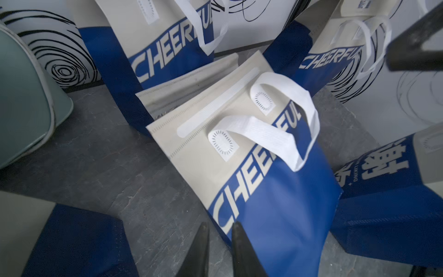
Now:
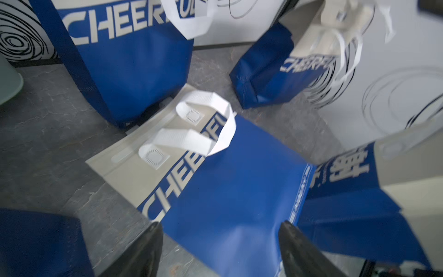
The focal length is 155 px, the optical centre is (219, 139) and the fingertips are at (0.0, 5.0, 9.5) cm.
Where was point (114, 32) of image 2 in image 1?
[163, 62]
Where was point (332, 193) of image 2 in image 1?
[366, 193]
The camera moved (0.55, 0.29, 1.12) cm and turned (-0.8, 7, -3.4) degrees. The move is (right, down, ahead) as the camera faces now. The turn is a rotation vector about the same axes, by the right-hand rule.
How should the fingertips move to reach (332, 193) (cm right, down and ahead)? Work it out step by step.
Match in image 1: (366, 193)
Lens distortion: small
Without the rotation = (366, 193) rotated by (0.8, -7, 3.4) degrees = (330, 193)
Shift in x = 330 - 332 = -2 px, too small to triangulate
Depth ~ 27.0 cm
Right of the camera ~ 19.7 cm
Down from the camera ~ 8.8 cm
Offset = (right, down, depth) - fingertips = (19.7, 8.8, 27.0) - (0.0, 5.0, 9.5) = (19.7, 3.8, 17.5) cm
Would closing now pinch that exact spot? no
